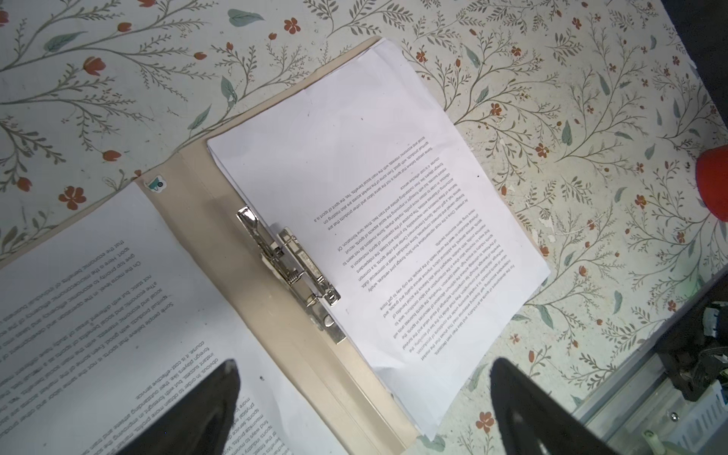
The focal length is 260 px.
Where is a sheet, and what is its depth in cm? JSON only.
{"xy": [352, 166], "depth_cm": 24.9}
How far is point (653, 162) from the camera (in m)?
0.358
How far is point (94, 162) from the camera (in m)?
0.203
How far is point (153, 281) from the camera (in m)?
0.197
